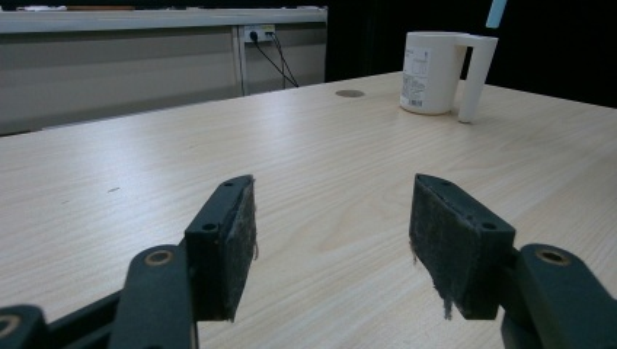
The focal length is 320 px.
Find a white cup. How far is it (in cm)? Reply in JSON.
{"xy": [435, 48], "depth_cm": 37.3}
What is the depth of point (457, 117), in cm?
41.5
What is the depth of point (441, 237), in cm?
8.3
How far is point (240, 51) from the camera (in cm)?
157.8
